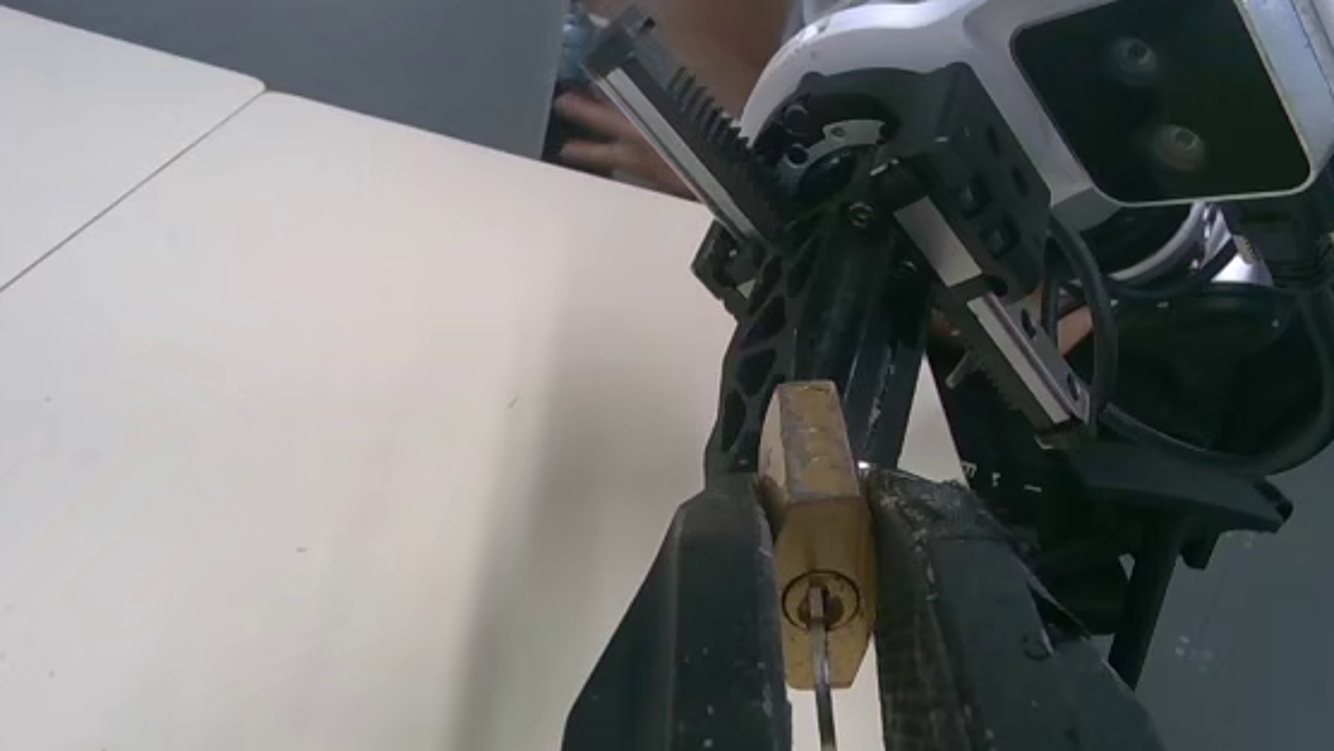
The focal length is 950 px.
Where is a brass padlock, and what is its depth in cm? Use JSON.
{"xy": [814, 533], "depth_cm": 9.5}
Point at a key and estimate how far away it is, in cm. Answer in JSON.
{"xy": [824, 685], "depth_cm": 9.9}
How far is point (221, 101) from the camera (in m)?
0.485
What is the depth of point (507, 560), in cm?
28.7
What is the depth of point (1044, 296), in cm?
17.4
